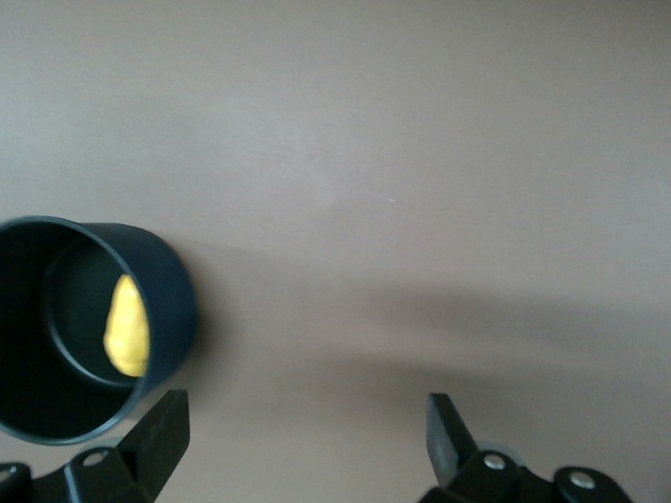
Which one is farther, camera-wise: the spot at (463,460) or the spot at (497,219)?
The spot at (497,219)
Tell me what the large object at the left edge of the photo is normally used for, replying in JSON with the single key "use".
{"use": "holding things"}
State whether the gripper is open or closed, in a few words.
Open, fingers wide apart
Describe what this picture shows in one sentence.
A dark, round container with something yellow inside sits on a plain pale surface, with two black gripper fingers at the bottom of the view.
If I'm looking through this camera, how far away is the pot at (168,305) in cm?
About 32.1 centimeters
